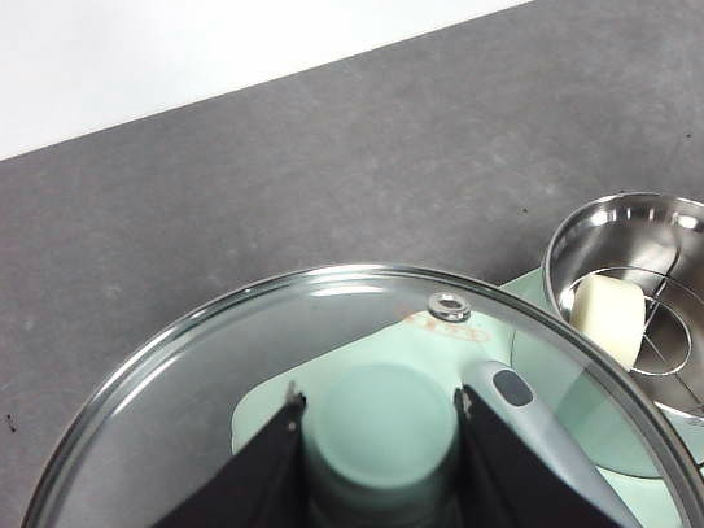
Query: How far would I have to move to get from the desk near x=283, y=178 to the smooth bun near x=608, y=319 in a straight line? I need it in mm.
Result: I get 344 mm.
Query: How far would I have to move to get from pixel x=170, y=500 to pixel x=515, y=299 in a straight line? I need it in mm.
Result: I get 111 mm.
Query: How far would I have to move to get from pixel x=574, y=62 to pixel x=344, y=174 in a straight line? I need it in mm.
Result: I get 328 mm.
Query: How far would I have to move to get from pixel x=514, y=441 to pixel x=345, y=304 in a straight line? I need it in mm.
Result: I get 87 mm.
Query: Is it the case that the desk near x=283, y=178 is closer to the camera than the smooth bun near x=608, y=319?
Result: No
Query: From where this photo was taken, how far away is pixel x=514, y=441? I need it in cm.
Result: 10.3 cm or so.
